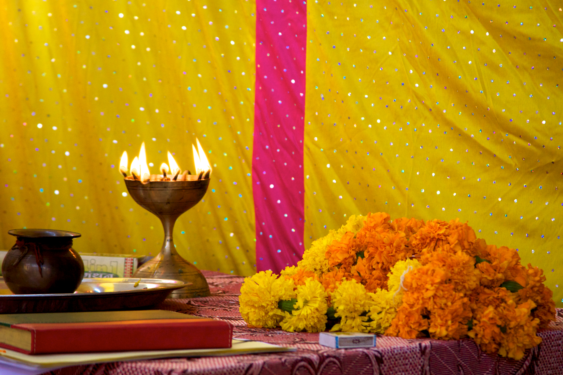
Of the brass oil lamp and the orange marigold garland, the one you would call bigger is the orange marigold garland.
Measured along its longest side, the lamp stem is about 5.5 centimetres.
In this photo, of the orange marigold flower located at (538,296) and the lamp stem, the one closer to the camera is the orange marigold flower.
The estimate for the length of the orange marigold flower located at (538,296) is 6.2 centimetres.
The yellow marigold flower located at (264,298) is approximately 5.6 centimetres in width.
From where the picture was taken, the brass oil lamp is about 105.6 centimetres away.
Between the orange marigold garland and the lamp base, the one that lies farther from the camera is the lamp base.
The depth of the yellow marigold flower located at (264,298) is 84.6 centimetres.
